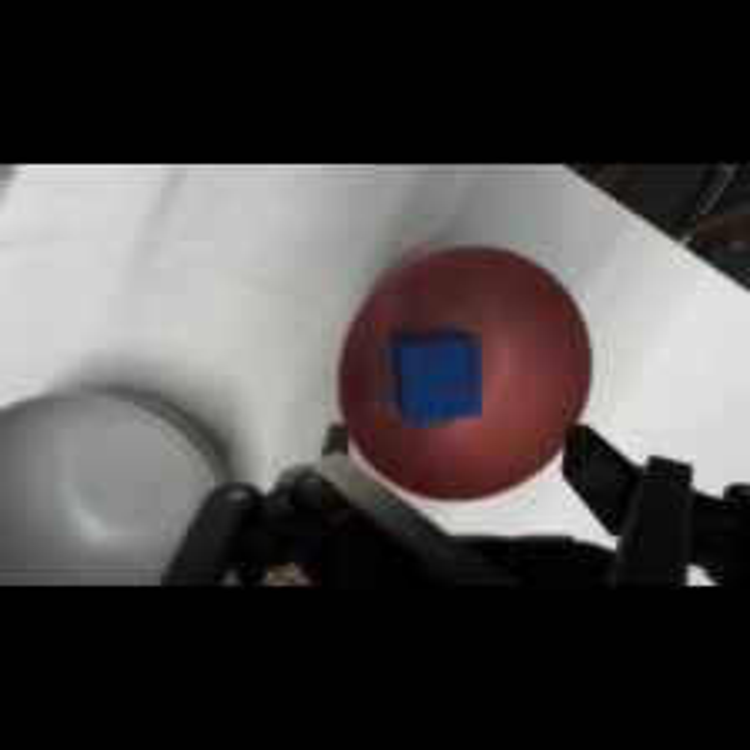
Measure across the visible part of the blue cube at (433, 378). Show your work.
Real size: about 6.1 cm
Opposite edges: (393, 378), (480, 378)
Size in pixels = 480 - 393 = 87 px
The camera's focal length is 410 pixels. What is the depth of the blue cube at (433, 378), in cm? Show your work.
Depth = focal length * real size / size in pixels = 410 * 6.1 / 87 = 28.7 cm
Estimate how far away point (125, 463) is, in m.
0.308
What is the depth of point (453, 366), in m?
0.280
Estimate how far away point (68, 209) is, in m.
0.276
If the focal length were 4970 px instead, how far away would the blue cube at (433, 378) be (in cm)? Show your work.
Depth = focal length * real size / size in pixels = 4970 * 6.1 / 87 = 348.5 cm
